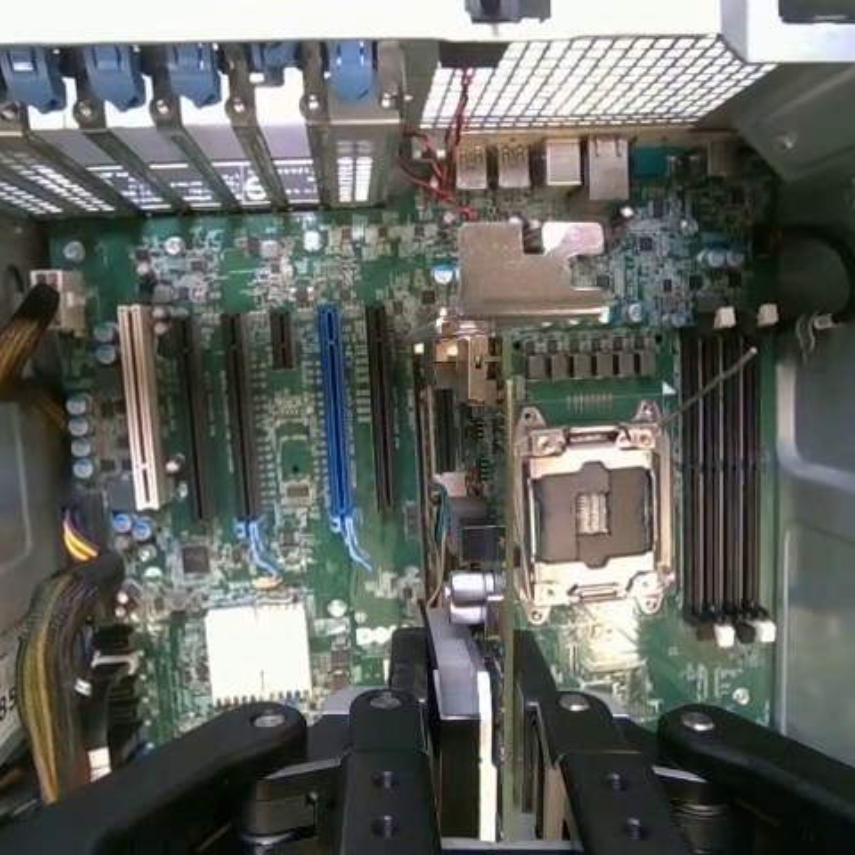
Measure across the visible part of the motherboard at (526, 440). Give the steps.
Actual size ≈ 31.8 cm
Edges: (71, 456), (774, 432)
Size in the image = √((774 - 71)² + (456 - 432)²) = 703 px
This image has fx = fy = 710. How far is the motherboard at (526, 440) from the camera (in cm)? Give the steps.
Distance from the camera = focal length × actual size / size in the image = 710 × 31.8 / 703 = 32.1 cm
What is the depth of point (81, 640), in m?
0.30
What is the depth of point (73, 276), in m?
0.29
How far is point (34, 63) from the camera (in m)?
0.17
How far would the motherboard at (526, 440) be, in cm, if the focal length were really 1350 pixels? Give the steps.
Distance from the camera = focal length × actual size / size in the image = 1350 × 31.8 / 703 = 61.1 cm
